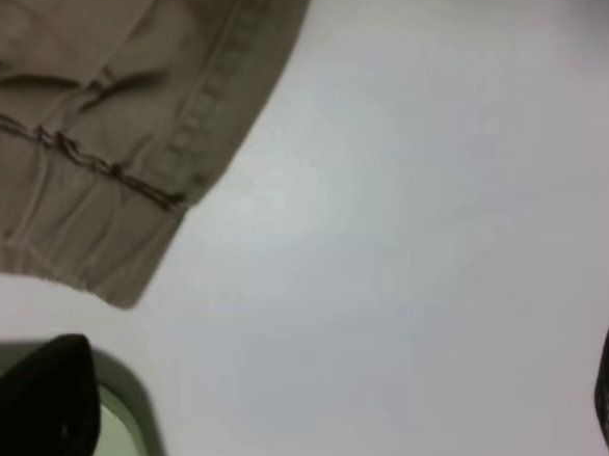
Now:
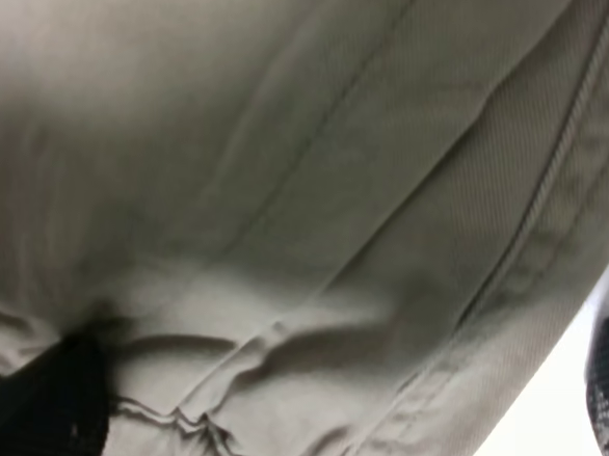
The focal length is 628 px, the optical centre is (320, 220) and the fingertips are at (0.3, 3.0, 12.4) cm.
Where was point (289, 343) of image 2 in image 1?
[117, 84]
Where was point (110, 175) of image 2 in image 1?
out of view
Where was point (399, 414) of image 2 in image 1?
[185, 126]
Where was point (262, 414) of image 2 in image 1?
[98, 126]
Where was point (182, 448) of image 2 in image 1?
[45, 154]
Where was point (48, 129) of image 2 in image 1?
out of view
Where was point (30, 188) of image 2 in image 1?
out of view
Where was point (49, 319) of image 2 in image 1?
out of view
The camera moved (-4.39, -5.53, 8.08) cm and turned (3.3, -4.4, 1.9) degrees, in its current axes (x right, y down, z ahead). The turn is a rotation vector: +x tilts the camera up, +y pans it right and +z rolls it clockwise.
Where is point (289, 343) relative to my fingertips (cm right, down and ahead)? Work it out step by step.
Same point in image 1: (117, 84)
Lens distortion: small
Without the rotation = (117, 84) rotated by (-3.3, 4.4, -1.9) degrees = (167, 130)
Parallax in y = 130 - 343 = -213 px
Pixels from centre = 130 - 220 = -90 px
Depth = (focal length * move down - pixels from centre * move ahead) / parallax = (628 * (-5.53) - (-90) * 8.08) / (-213) = (-3472.84 - (-727.2)) / (-213) = -2745.64 / (-213) = 12.9 cm
Right of the camera = (x - centre x) * depth / focal length = (289 - 320) * 12.9 / 628 = -0.6 cm
Down from the camera = (y - centre y) * depth / focal length = (343 - 220) * 12.9 / 628 = 2.5 cm
Offset = (right, down, depth) - fingertips = (-0.6, 2.5, 12.9) - (0.3, 3.0, 12.4) = (-0.9, -0.5, 0.5) cm
Between the fingers? maybe
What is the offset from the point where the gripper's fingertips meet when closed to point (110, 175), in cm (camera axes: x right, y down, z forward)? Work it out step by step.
Same point in image 1: out of view, so can't triangulate
Estimated depth ≈ 10.8 cm
Right of the camera = (x - centre x) * depth / focal length = (110 - 320) * 10.8 / 628 = -3.6 cm
Down from the camera = (y - centre y) * depth / focal length = (175 - 220) * 10.8 / 628 = -0.8 cm
Offset = (right, down, depth) - fingertips = (-3.6, -0.8, 10.8) - (0.3, 3.0, 12.4) = (-3.9, -3.8, -1.6) cm
Between the fingers? no
